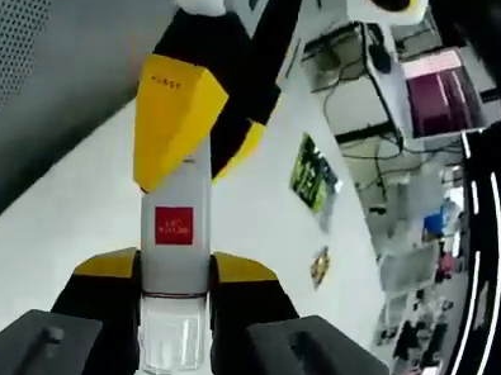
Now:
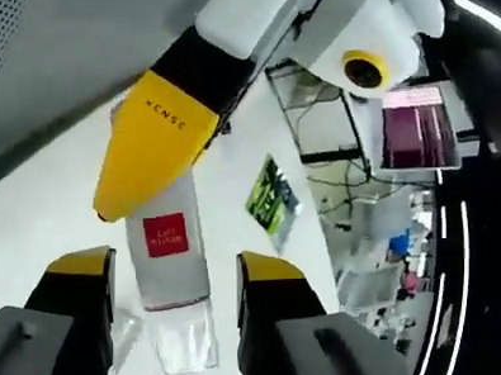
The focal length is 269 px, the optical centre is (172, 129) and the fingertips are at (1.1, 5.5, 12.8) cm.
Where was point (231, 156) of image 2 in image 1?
[271, 137]
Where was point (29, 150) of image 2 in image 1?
[64, 148]
